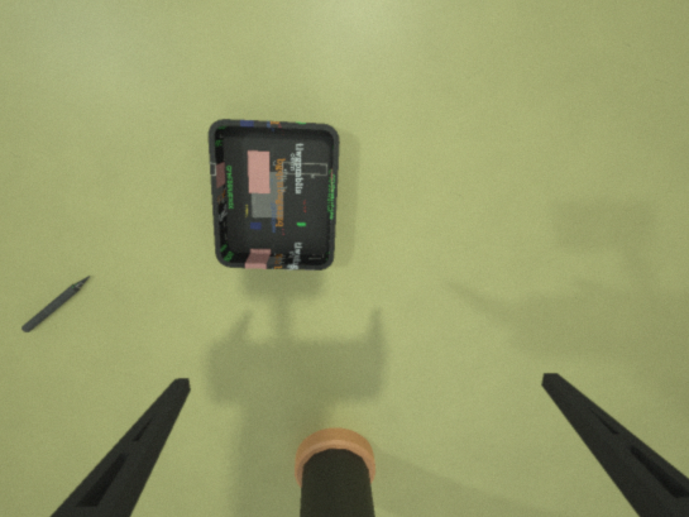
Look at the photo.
Q: Please compute the straight-line distance between the tray located at (273, 194) and the pen located at (53, 305). Reply in plain English.
A: It's about 23.3 centimetres.
Q: Tell me the distance from the viewpoint to the pen located at (53, 305). Reply in plain English.
A: Roughly 34.4 centimetres.
Q: For this image, determine the depth of point (421, 393). Reply in plain English.
A: I'd estimate 41.1 centimetres.
Q: Checking: how far is point (650, 315) from point (72, 310)? Reply in plain English.
A: Looks like 57.3 centimetres.
Q: Between point (392, 129) and point (650, 315), which is nearer the lens? Reply in plain English.
A: point (392, 129)
Q: Say whether the tray located at (273, 194) is located less than 66 centimetres from the camera that shot this.
A: Yes.
